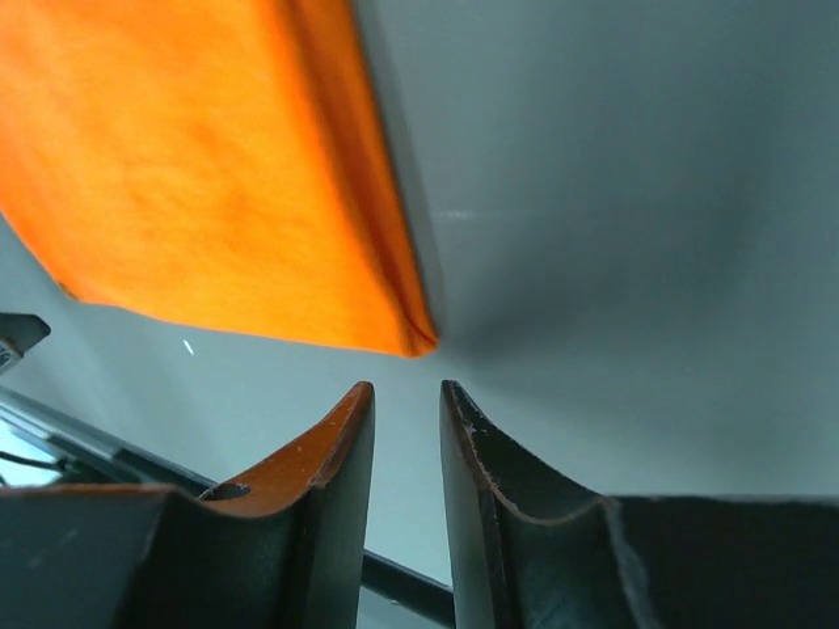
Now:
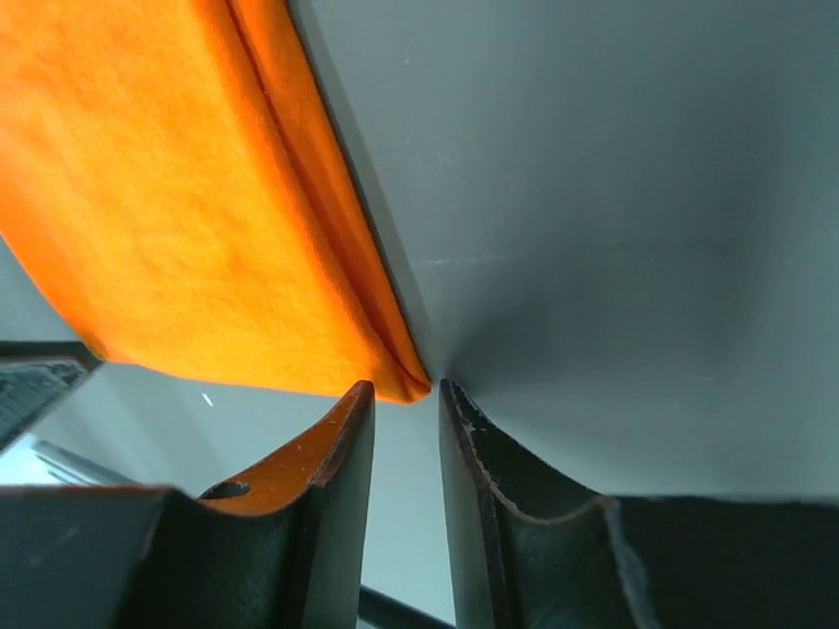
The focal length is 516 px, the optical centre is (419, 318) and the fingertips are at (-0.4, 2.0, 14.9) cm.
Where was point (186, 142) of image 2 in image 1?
[198, 65]
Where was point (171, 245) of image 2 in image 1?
[166, 179]
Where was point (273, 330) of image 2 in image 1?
[277, 276]
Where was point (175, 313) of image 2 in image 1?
[165, 253]
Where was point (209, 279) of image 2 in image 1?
[208, 218]
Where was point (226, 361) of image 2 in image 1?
[220, 306]
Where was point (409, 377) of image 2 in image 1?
[417, 332]
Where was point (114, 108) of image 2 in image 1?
[117, 20]
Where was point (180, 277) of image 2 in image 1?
[174, 214]
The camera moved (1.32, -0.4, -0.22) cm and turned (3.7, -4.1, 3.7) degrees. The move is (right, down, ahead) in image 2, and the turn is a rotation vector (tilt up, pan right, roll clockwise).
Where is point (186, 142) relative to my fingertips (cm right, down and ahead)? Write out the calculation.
In image 1: (198, 65)
Lens distortion: small
With the camera's turn undone = (198, 65) rotated by (-3.7, 4.1, -3.7) degrees = (232, 124)
Disparity in x = 232 - 186 = 46 px
Pixels from centre = 232 - 419 = -187 px
Depth = (focal length × move right - pixels from centre × move ahead) / disparity = (516 × 1.32 - (-187) × (-0.22)) / 46 = (681.12 - 41.14) / 46 = 639.98 / 46 = 13.9 cm
Right of the camera = (x - centre x) × depth / focal length = (186 - 419) × 13.9 / 516 = -6.3 cm
Down from the camera = (y - centre y) × depth / focal length = (142 - 318) × 13.9 / 516 = -4.7 cm
Offset = (right, down, depth) - fingertips = (-6.3, -4.7, 13.9) - (-0.4, 2.0, 14.9) = (-5.9, -6.7, -1.0) cm
Between the fingers? no
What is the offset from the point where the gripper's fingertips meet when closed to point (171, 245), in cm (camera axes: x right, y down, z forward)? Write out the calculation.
In image 1: (166, 179)
Lens distortion: small
With the camera's turn undone = (166, 179) rotated by (-3.7, 4.1, -3.7) degrees = (207, 233)
Disparity in x = 207 - 171 = 36 px
Pixels from centre = 207 - 419 = -212 px
Depth = (focal length × move right - pixels from centre × move ahead) / disparity = (516 × 1.32 - (-212) × (-0.22)) / 36 = (681.12 - 46.64) / 36 = 634.48 / 36 = 17.6 cm
Right of the camera = (x - centre x) × depth / focal length = (171 - 419) × 17.6 / 516 = -8.5 cm
Down from the camera = (y - centre y) × depth / focal length = (245 - 318) × 17.6 / 516 = -2.5 cm
Offset = (right, down, depth) - fingertips = (-8.5, -2.5, 17.6) - (-0.4, 2.0, 14.9) = (-8.1, -4.5, 2.7) cm
Between the fingers? no
